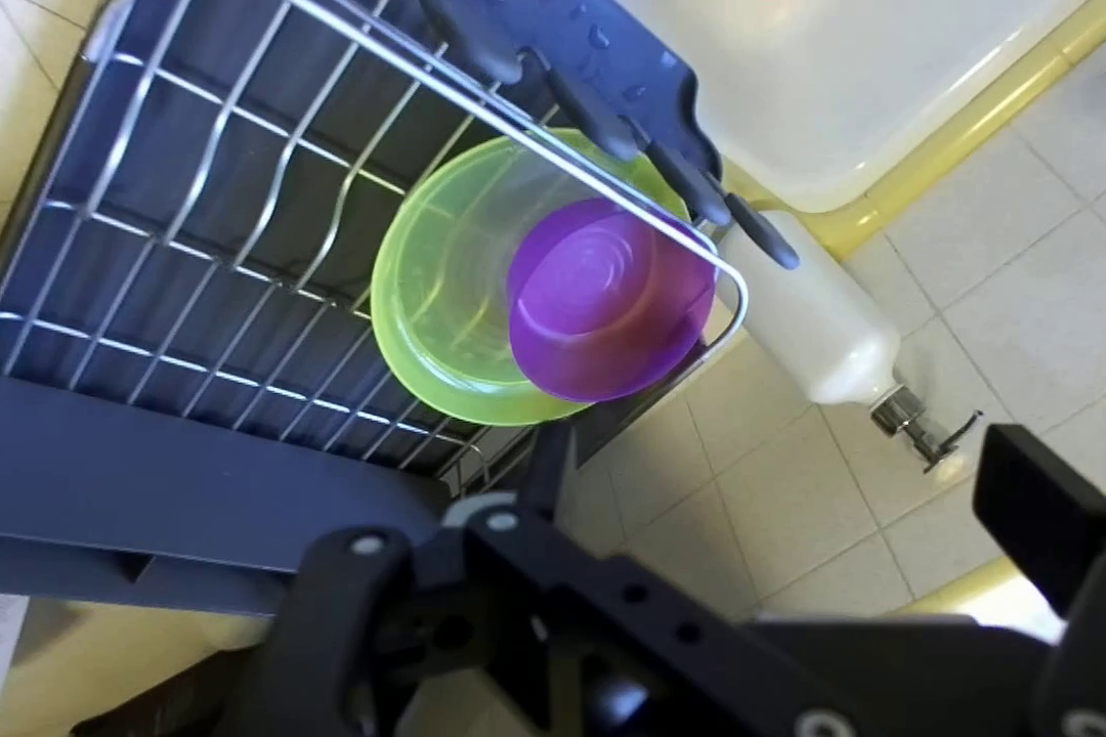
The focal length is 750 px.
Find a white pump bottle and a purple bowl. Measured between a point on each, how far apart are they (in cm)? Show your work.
White pump bottle: pixel (826, 317), depth ≈ 47.6 cm
Purple bowl: pixel (611, 297), depth ≈ 45.6 cm
Offset in the image plane ≈ 13.6 cm
Depth offset = 47.6 - 45.6 = 2.0 cm
Total distance = √(offset in the image plane² + depth offset²) = √(13.6² + 2.0²) = 13.7 cm
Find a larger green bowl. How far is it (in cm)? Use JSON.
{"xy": [437, 297], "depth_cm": 41.4}
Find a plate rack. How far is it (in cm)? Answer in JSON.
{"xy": [176, 467], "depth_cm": 43.5}
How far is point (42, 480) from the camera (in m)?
0.38
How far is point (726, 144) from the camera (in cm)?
50.9
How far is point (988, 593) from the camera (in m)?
0.44
